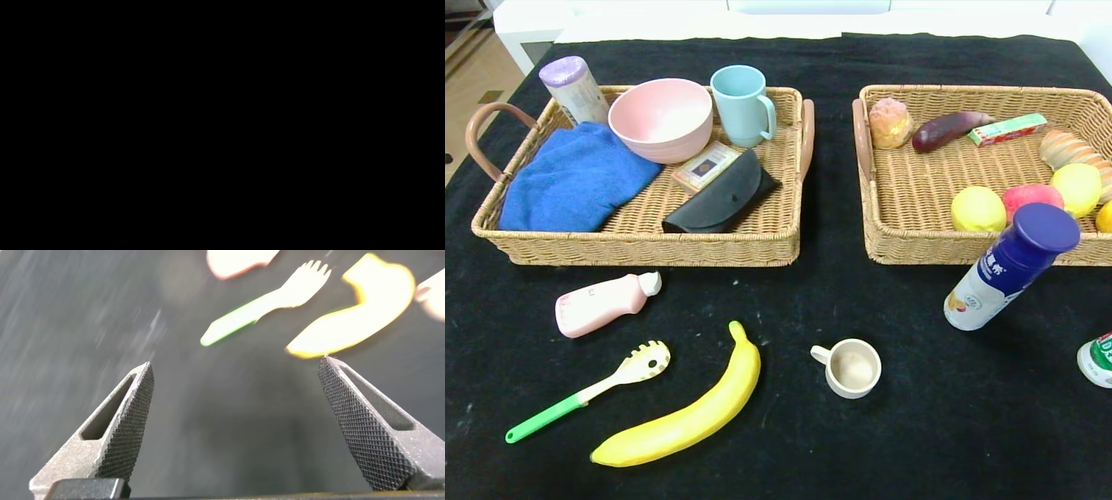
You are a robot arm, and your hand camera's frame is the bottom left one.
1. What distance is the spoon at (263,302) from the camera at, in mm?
286mm
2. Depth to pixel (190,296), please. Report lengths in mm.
297mm
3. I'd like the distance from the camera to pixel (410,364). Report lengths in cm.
27.3cm
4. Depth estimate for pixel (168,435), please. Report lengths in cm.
20.9cm
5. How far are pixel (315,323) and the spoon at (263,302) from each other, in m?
0.070m
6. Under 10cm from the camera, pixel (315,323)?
No
